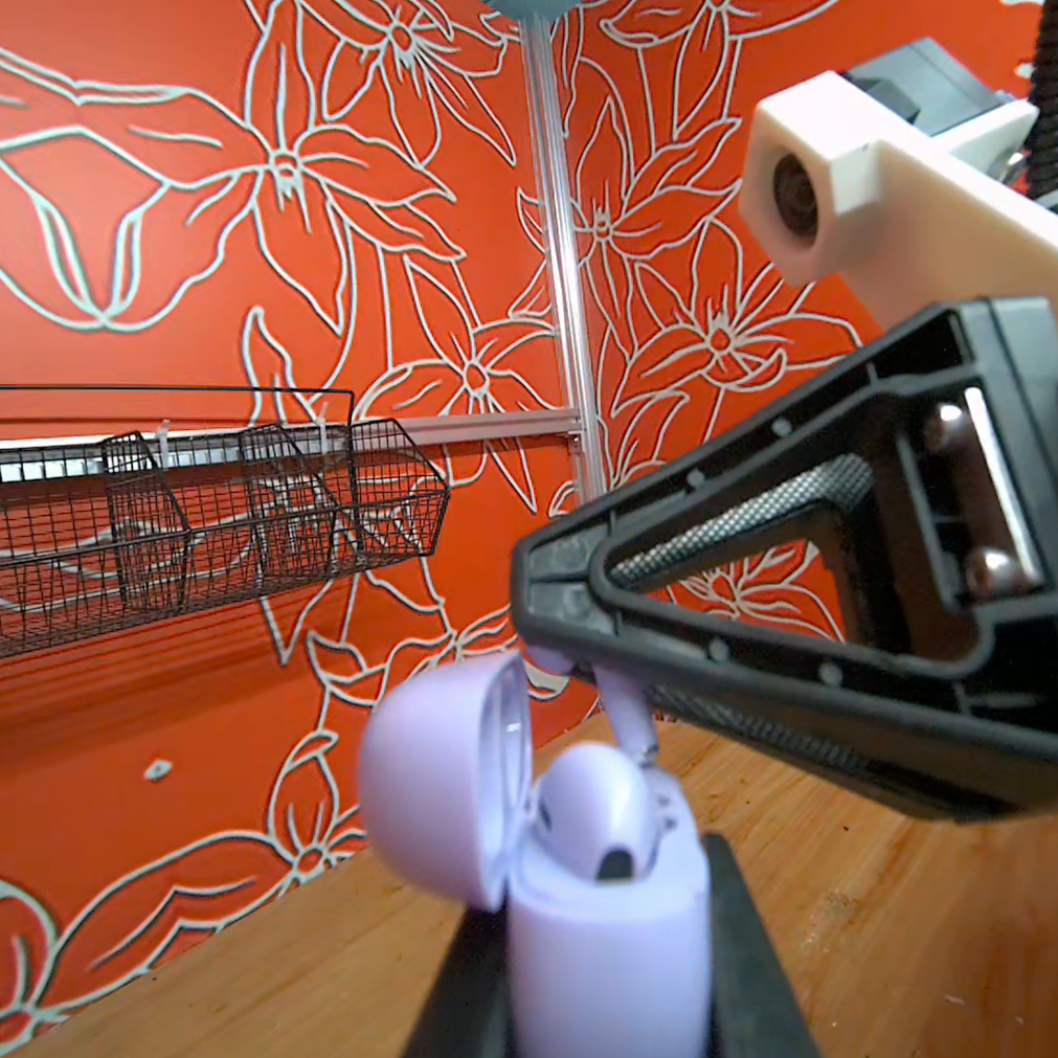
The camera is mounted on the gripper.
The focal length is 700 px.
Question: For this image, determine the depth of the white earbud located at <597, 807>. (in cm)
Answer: about 7.1 centimetres

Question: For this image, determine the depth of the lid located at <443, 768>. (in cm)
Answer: about 6.9 centimetres

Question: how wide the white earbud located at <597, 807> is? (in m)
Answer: about 0.013 metres

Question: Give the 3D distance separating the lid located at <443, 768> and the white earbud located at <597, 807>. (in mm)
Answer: about 16 millimetres

